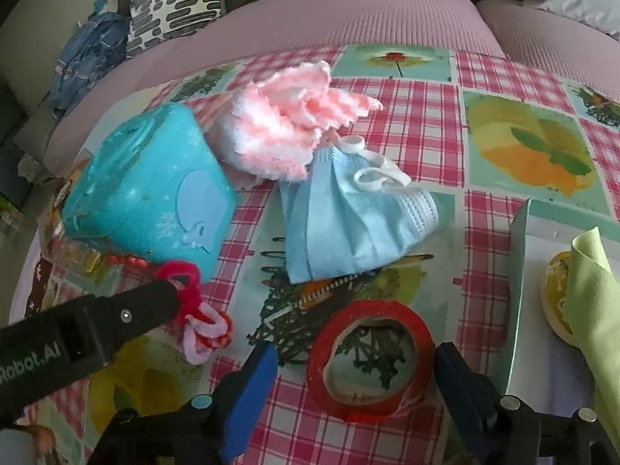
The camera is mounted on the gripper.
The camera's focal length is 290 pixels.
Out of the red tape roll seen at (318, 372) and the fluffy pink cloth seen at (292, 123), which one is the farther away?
The fluffy pink cloth.

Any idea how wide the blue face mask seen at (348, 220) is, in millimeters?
About 77 millimeters.

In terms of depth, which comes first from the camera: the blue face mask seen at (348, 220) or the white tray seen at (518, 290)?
The white tray.

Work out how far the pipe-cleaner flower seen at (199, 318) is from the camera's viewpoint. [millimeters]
About 128 millimeters.

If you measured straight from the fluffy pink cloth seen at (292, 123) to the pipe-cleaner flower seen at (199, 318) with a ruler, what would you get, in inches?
About 4.7 inches.

